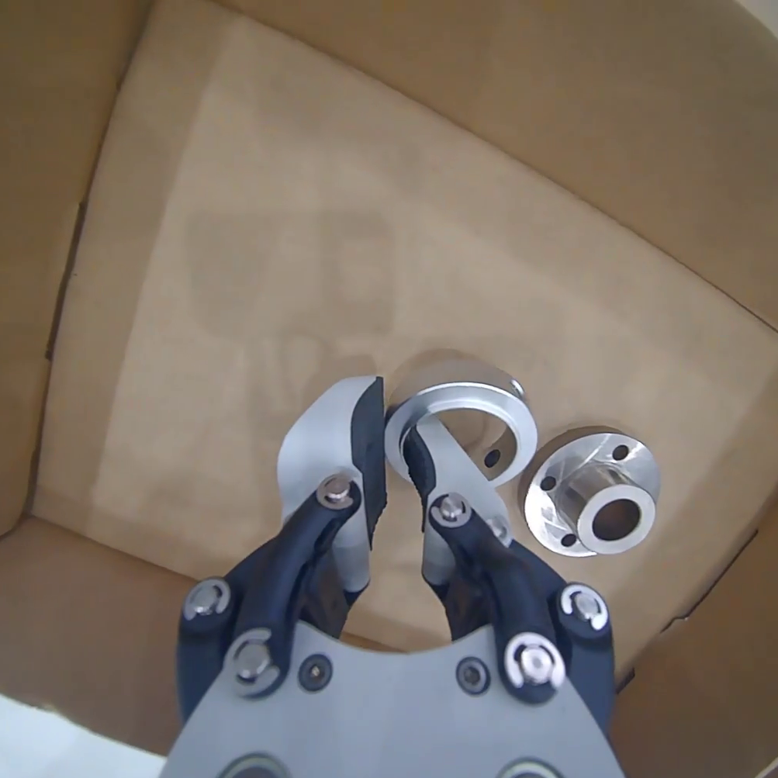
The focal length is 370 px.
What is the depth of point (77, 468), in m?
0.14
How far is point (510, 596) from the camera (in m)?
0.07
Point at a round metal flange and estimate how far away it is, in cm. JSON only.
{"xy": [590, 499], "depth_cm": 12.9}
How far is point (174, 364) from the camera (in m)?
0.13
